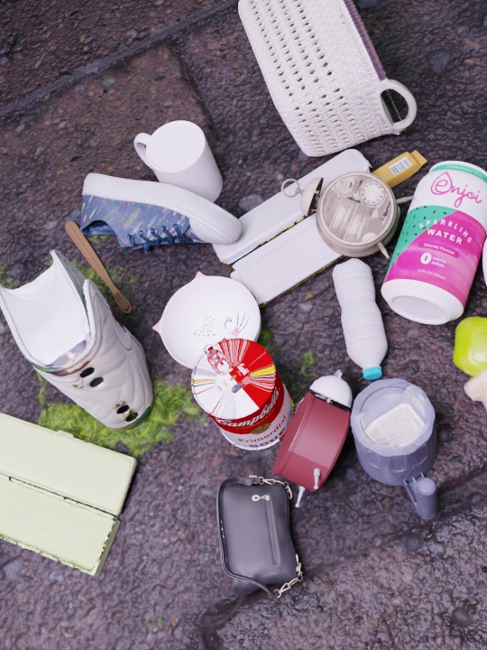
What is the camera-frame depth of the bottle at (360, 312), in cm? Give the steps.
Edge pixels: (349, 259), (373, 379)
Physical size across the view ~ 13.5 cm
Apparent size = sqrt((373 - 349)**2 + (379 - 259)**2) = 122 px
Focal length ~ 830 px
Distance from the camera = focal length * physical size / apparent size = 830 * 13.5 / 122 = 91.8 cm
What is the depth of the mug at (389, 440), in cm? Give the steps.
Edge pixels: (419, 386), (419, 516)
Physical size across the view ~ 12.7 cm
Apparent size = 516 - 386 = 130 px
Distance from the camera = focal length * physical size / apparent size = 830 * 12.7 / 130 = 81.1 cm
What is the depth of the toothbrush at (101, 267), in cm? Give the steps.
Edge pixels: (67, 221), (129, 313)
Physical size across the view ~ 14.1 cm
Apparent size = sqrt((129 - 67)**2 + (313 - 221)**2) = 111 px
Distance from the camera = focal length * physical size / apparent size = 830 * 14.1 / 111 = 105.4 cm
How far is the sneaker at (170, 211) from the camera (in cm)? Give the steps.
Edge pixels: (82, 206), (242, 230)
Physical size across the view ~ 19.6 cm
Apparent size = sqrt((242 - 82)**2 + (230 - 206)**2) = 162 px
Distance from the camera = focal length * physical size / apparent size = 830 * 19.6 / 162 = 100.4 cm
